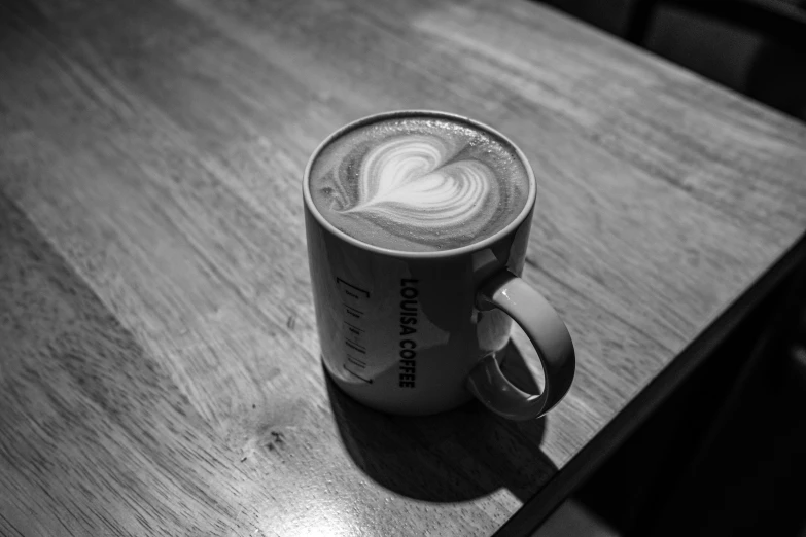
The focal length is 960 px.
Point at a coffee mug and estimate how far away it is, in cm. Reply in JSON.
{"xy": [432, 305], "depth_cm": 36.2}
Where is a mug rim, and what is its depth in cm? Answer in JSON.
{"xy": [408, 253], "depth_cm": 34.7}
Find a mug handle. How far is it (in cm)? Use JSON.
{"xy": [541, 341], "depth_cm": 34.5}
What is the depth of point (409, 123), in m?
0.424
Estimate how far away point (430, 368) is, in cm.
38.8
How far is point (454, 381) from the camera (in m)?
0.399
